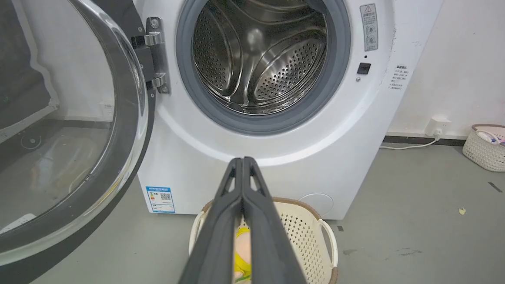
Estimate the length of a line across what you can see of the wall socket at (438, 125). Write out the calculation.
Physical span ≈ 10.8 cm
Endpoints: (432, 136), (443, 117)
Apparent span = √((443 - 432)² + (136 - 117)²) = 22 px
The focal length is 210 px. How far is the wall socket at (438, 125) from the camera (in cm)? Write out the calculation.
Depth = focal length × physical span / apparent span = 210 × 10.8 / 22 = 103.1 cm
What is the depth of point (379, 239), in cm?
64.7
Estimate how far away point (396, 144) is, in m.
1.106
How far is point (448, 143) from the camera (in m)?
1.112
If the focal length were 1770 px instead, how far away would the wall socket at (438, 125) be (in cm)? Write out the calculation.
Depth = focal length × physical span / apparent span = 1770 × 10.8 / 22 = 868.9 cm
